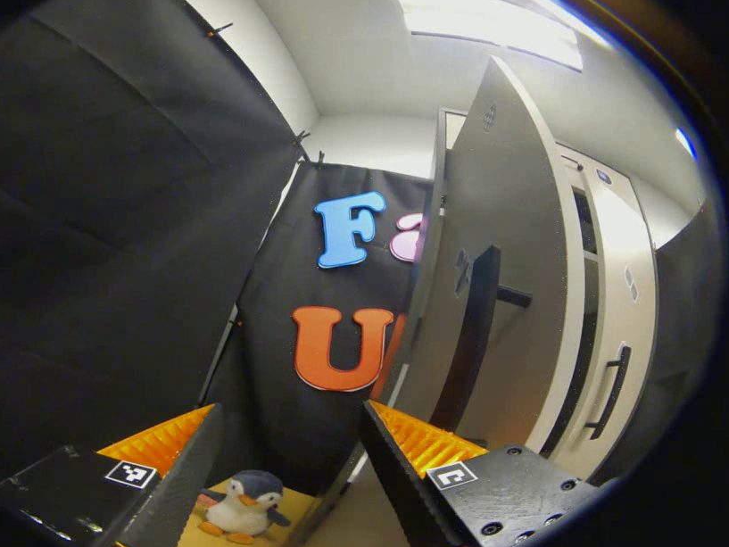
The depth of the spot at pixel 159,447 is 67 mm.
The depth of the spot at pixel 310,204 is 1153 mm.
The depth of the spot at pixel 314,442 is 799 mm.
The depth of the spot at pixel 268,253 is 1034 mm.
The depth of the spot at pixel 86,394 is 363 mm.
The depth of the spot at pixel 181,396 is 695 mm.
